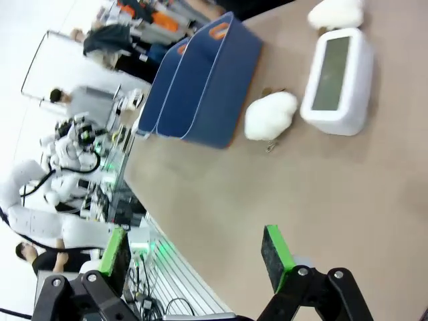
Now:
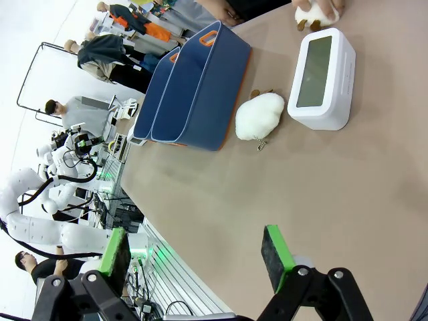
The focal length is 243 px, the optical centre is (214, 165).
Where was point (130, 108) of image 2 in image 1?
[135, 99]
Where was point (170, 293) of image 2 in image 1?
[171, 289]
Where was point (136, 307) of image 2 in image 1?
[137, 302]
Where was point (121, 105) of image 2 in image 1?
[126, 96]
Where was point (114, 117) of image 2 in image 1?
[119, 107]
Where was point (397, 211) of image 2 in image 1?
[410, 225]
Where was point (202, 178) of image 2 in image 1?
[208, 176]
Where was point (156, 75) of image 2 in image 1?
[162, 67]
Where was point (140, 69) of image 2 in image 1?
[146, 59]
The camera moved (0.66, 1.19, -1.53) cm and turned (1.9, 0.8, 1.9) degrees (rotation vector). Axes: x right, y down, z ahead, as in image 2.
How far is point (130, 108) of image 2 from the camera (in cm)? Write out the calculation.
Same point in image 1: (135, 99)
Lens distortion: too large to triangulate
Depth ≈ 217.0 cm
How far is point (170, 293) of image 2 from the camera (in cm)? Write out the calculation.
Same point in image 1: (171, 289)
Lens distortion: too large to triangulate
Depth ≈ 79.8 cm
